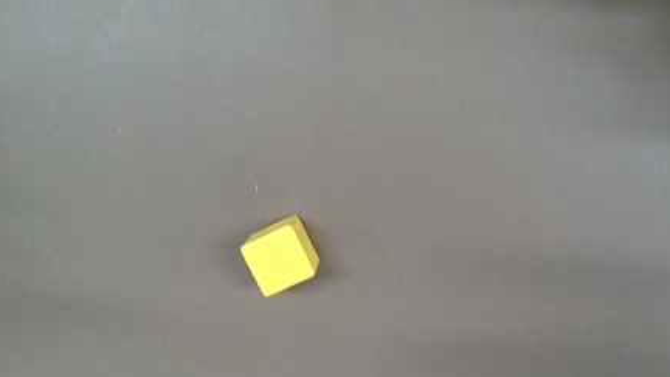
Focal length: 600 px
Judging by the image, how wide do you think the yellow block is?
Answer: about 5.6 centimetres
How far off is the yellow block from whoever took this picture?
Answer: about 50.9 centimetres
